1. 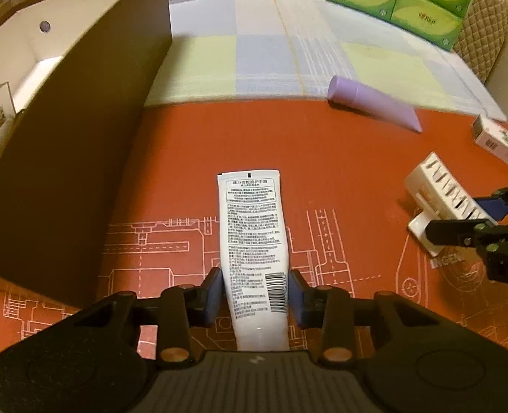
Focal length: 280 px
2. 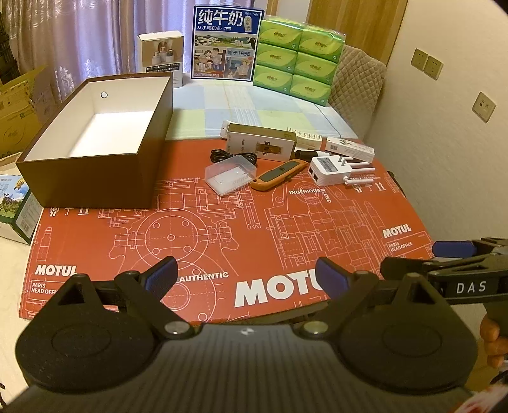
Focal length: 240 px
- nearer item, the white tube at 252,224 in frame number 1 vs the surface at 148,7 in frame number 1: white tube at 252,224 in frame number 1
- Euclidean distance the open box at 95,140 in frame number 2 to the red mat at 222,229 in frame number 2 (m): 0.40
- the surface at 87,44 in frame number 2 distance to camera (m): 1.09
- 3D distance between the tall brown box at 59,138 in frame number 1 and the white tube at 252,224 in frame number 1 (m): 0.12
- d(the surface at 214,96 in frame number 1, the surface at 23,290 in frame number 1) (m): 0.24
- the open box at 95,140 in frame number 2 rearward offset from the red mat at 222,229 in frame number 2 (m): 0.10
